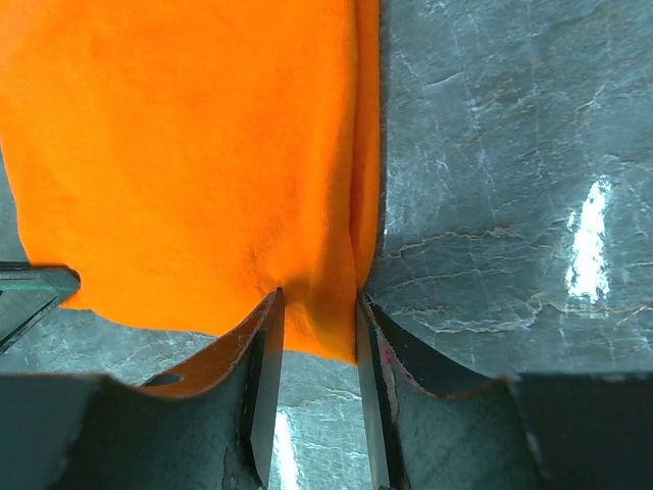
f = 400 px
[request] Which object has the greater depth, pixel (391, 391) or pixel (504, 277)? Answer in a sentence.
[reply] Depth comparison of pixel (391, 391) and pixel (504, 277): the farther is pixel (504, 277).
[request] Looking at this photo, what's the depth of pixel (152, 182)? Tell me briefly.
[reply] The depth at pixel (152, 182) is 6in.
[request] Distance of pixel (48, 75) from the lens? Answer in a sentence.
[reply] From where the picture was taken, pixel (48, 75) is about 7in away.
